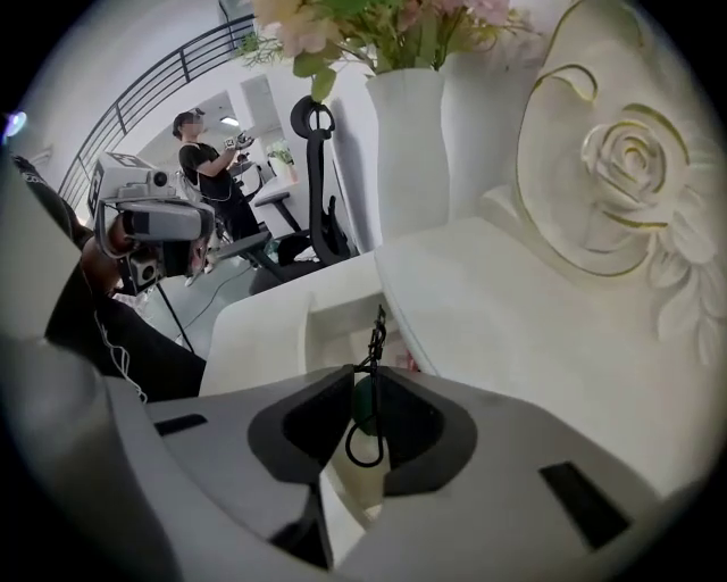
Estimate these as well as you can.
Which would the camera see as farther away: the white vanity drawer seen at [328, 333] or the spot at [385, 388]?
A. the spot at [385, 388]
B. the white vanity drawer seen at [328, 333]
B

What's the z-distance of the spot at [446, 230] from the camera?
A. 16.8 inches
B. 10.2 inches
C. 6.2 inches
C

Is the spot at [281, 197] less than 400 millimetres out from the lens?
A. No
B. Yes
A

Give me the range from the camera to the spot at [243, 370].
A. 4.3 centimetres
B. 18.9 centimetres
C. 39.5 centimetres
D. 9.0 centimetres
B

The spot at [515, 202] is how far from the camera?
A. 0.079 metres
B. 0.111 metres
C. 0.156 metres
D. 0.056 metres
B

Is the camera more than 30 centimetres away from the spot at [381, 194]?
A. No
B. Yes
A

